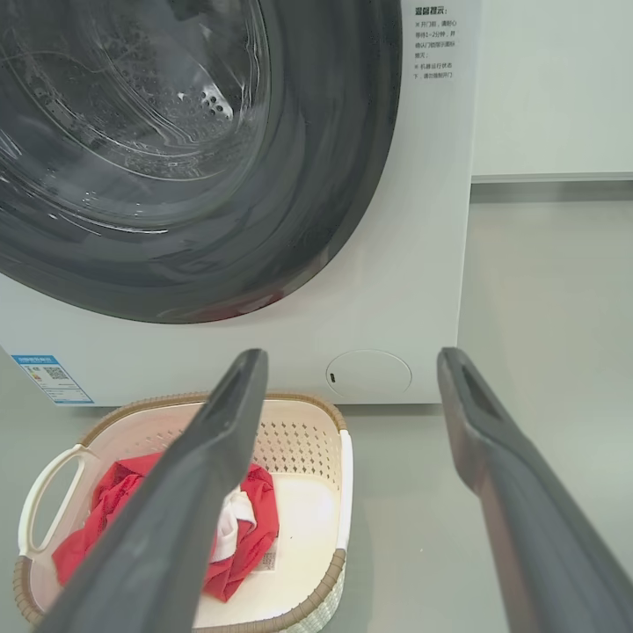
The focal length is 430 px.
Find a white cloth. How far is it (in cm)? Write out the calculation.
Location: (236, 512)
Opposite edges: (227, 557), (244, 493)
Size in pixels = √((244 − 227)² + (557 − 493)²) = 66 px
Real size ≈ 6.6 cm
Depth = focal length × real size ÷ size in pixels = 430 × 6.6 ÷ 66 = 43.0 cm
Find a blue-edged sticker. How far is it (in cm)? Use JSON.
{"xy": [45, 370], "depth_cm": 58.5}
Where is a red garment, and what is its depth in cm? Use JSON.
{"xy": [123, 477], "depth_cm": 45.3}
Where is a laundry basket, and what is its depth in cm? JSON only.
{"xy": [315, 464], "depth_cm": 49.6}
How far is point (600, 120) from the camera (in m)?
0.910
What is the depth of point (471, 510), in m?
0.528
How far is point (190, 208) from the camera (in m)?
0.413
